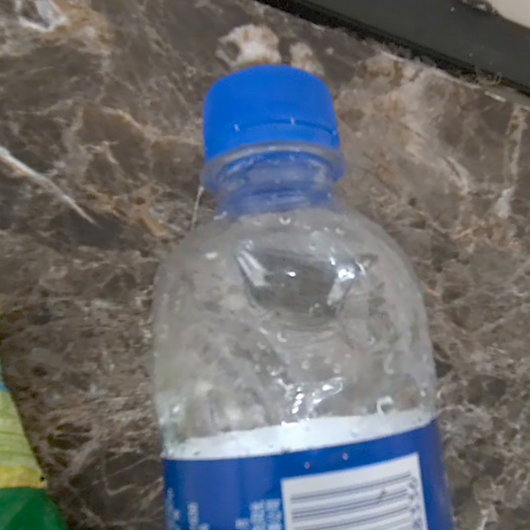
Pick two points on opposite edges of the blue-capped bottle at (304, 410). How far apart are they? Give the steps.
Physical span ≈ 4.9 cm
Edges: (159, 415), (436, 407)
Span in the image = √((436 - 159)² + (415 - 407)²) = 277 px
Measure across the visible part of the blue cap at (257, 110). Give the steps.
Physical span ≈ 2.8 cm
Edges: (203, 115), (333, 105)
Span in the image = √((333 - 203)² + (115 - 105)²) = 130 px
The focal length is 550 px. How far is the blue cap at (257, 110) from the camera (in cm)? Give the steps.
Depth = focal length × physical span / span in the image = 550 × 2.8 / 130 = 11.8 cm
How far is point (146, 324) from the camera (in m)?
0.138
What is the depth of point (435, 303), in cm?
15.2
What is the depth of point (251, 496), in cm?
8.6
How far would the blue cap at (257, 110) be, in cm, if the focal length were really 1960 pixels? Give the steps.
Depth = focal length × physical span / span in the image = 1960 × 2.8 / 130 = 42.2 cm
